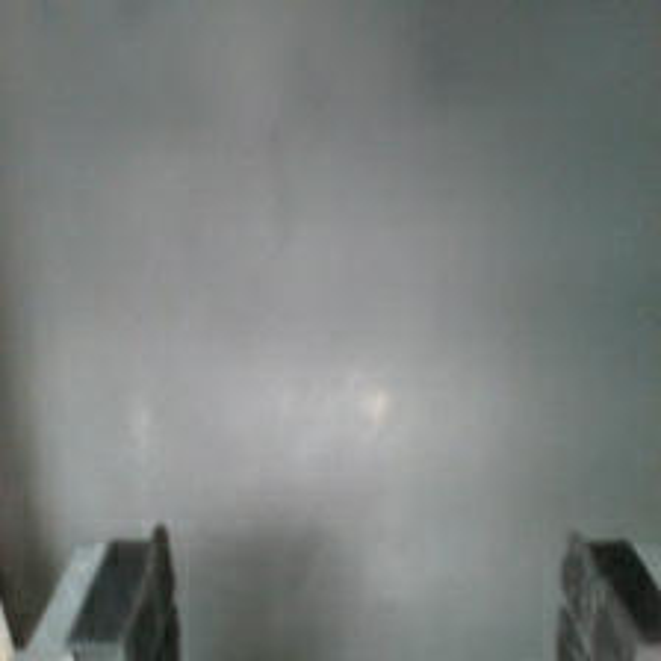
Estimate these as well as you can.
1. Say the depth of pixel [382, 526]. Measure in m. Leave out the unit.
0.146
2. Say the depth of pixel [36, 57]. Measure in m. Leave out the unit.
0.103
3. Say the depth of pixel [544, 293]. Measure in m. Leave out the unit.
0.128
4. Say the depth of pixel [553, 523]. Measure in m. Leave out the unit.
0.150
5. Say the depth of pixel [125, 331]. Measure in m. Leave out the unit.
0.122
